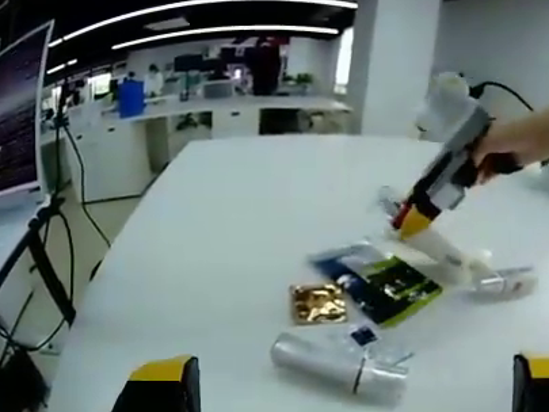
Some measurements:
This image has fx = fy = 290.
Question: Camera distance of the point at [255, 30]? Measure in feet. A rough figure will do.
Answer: 17 feet.

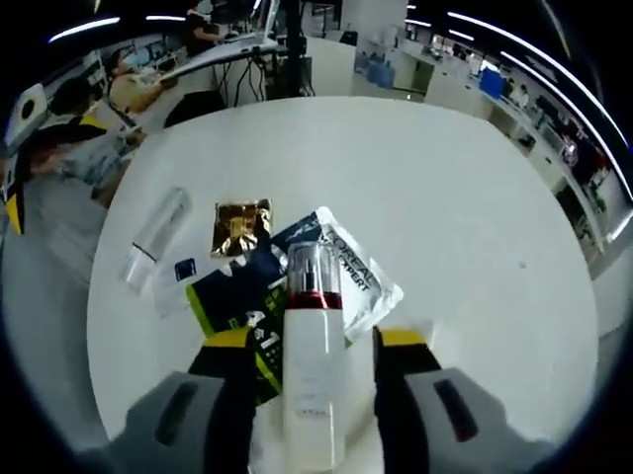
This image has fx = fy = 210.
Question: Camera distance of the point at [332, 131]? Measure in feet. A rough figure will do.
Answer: 1 foot.

